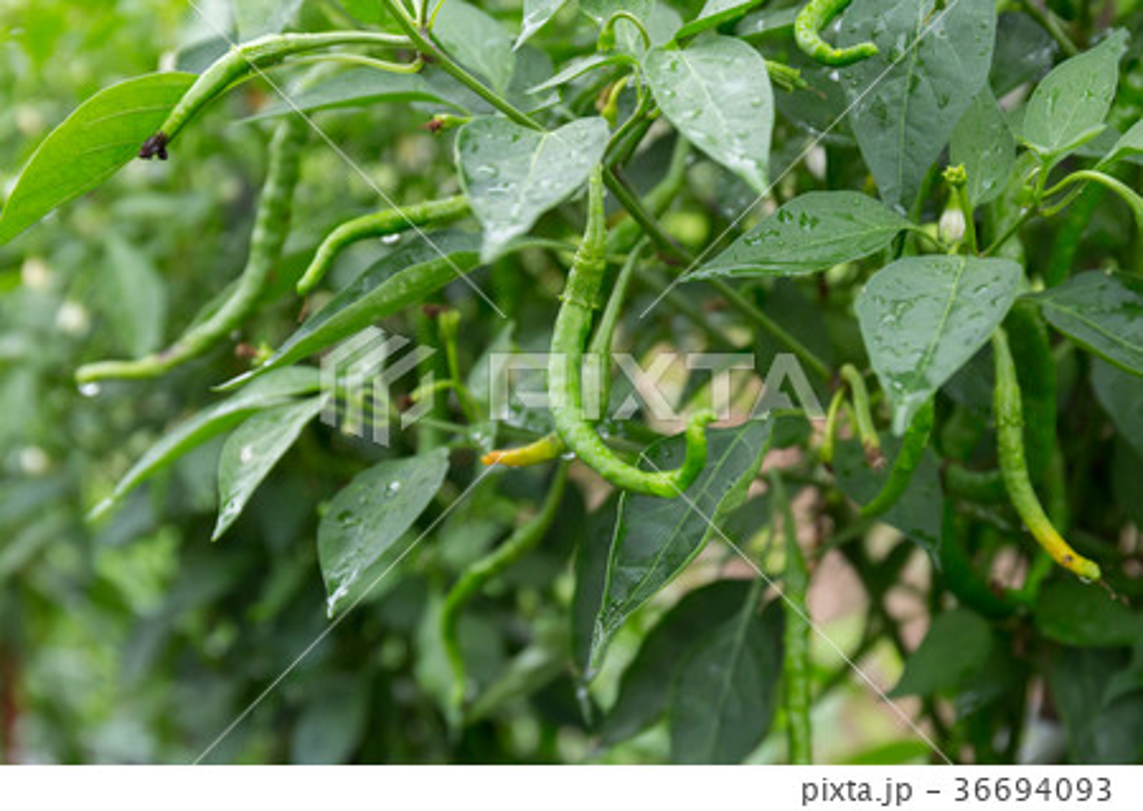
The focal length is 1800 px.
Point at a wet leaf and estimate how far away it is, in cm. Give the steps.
Position in the image: (674, 522)
Opposite edges: (593, 667), (753, 420)
Apparent size = sqrt((753 - 593)^2 + (667 - 420)^2) = 294 px
Real size: about 8.9 cm
Distance from the camera = focal length * real size / apparent size = 1800 * 8.9 / 294 = 54.5 cm
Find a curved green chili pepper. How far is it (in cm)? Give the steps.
Position in the image: (575, 364)
Opposite edges: (593, 174), (638, 491)
Apparent size = sqrt((638 - 593)^2 + (491 - 174)^2) = 320 px
Real size: about 9.4 cm
Distance from the camera = focal length * real size / apparent size = 1800 * 9.4 / 320 = 52.9 cm
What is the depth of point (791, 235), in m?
0.525
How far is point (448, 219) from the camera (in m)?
0.593
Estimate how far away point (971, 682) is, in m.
0.702
